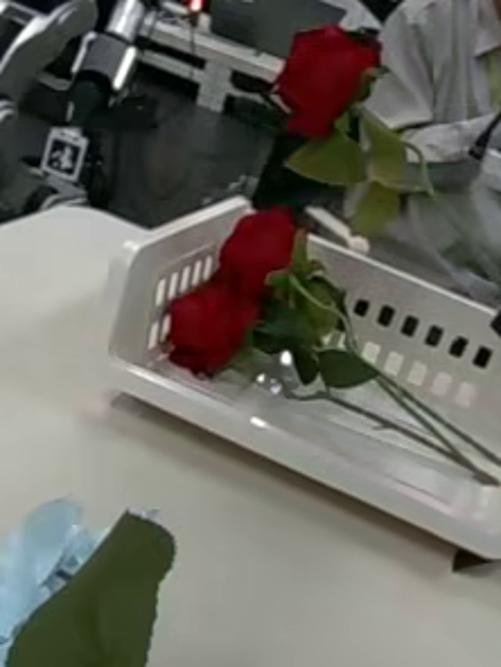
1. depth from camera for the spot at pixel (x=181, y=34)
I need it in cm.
About 290.9 cm.
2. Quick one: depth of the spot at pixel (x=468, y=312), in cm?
About 84.0 cm.
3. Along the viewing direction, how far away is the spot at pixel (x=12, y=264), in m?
About 0.897 m.
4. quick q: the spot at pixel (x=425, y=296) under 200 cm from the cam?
Yes.
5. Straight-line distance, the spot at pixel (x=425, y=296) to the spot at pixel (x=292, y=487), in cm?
About 27.3 cm.
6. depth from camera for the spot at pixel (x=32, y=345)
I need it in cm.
About 75.7 cm.
